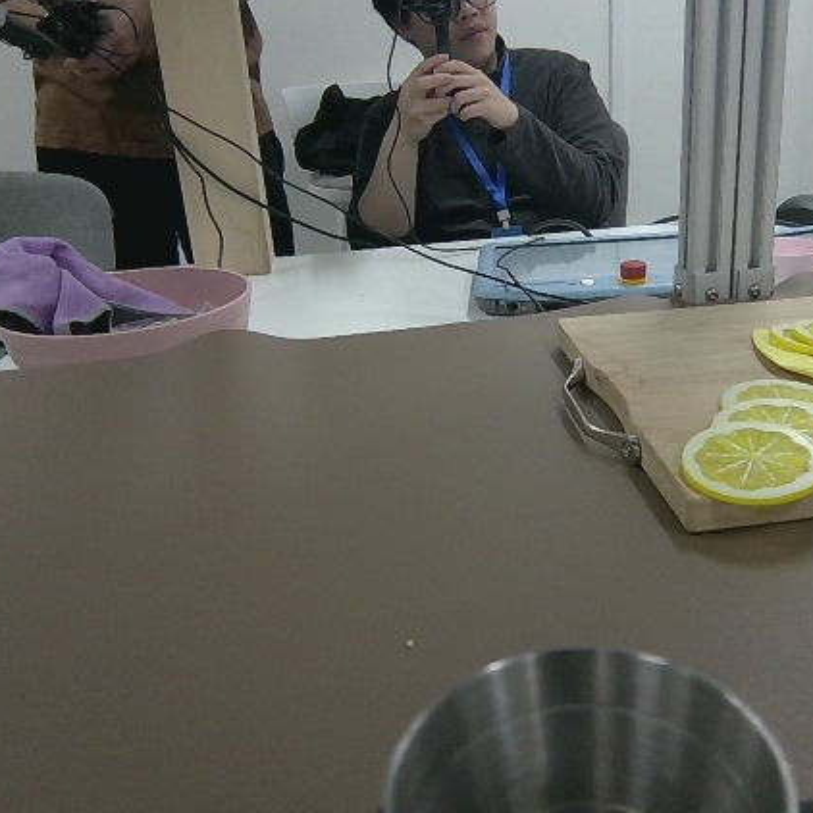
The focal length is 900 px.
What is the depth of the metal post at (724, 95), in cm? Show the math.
True size ~ 6.4 cm
Endpoints: (684, 94), (780, 97)
Size in the image = sqrt((780 - 684)**2 + (97 - 94)**2) = 96 px
Distance = focal length * true size / size in the image = 900 * 6.4 / 96 = 60.0 cm
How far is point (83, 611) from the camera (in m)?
0.331
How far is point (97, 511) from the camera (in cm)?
40.0
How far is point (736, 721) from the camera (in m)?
0.231
